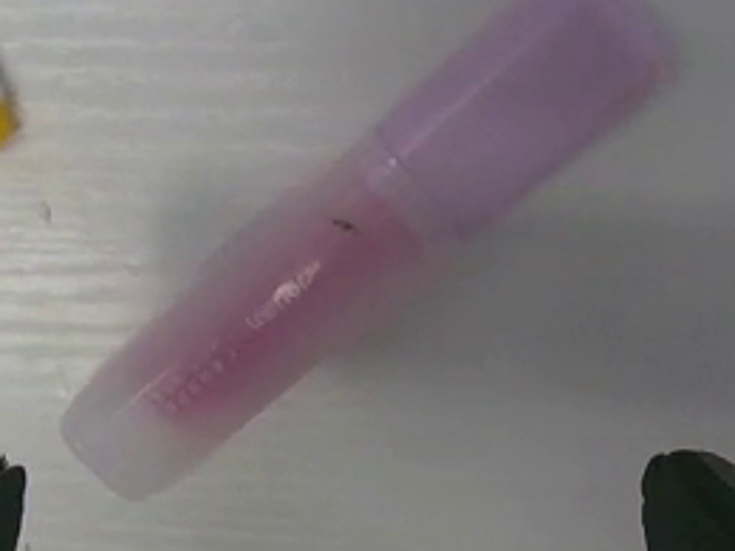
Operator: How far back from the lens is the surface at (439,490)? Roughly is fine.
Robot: 0.21 metres
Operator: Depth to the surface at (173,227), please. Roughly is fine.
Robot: 0.19 metres
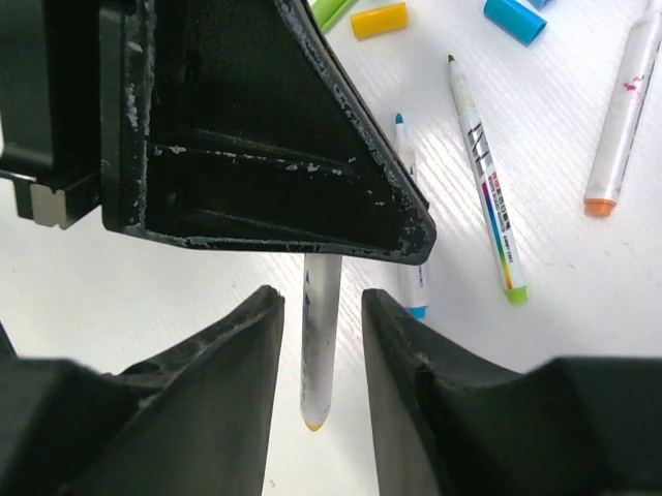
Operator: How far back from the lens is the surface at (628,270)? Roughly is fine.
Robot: 0.19 metres
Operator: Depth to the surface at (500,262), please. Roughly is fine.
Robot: 0.20 metres
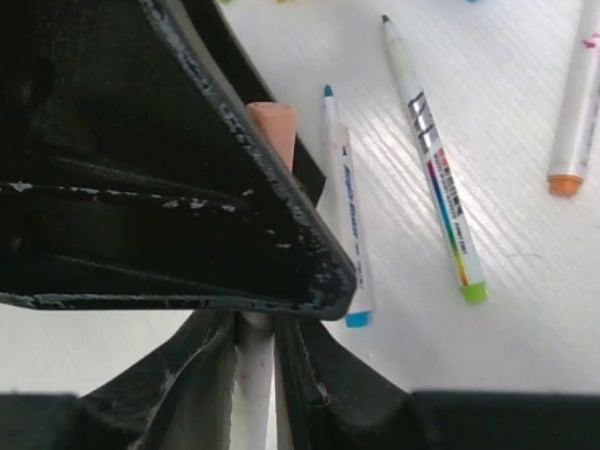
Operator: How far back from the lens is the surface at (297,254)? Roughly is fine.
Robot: 0.11 metres
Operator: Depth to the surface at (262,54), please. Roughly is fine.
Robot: 0.26 metres
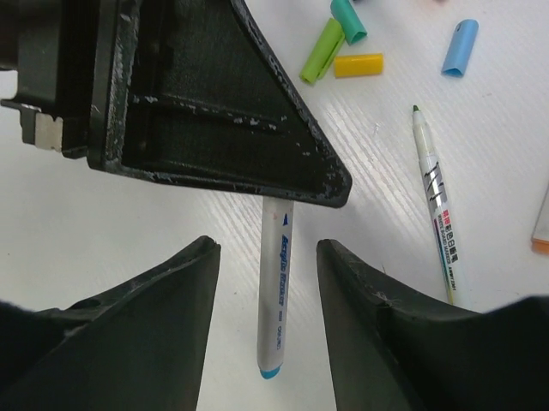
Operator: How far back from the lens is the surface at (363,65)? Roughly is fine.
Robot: 0.21 metres
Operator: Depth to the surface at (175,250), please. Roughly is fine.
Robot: 0.25 metres
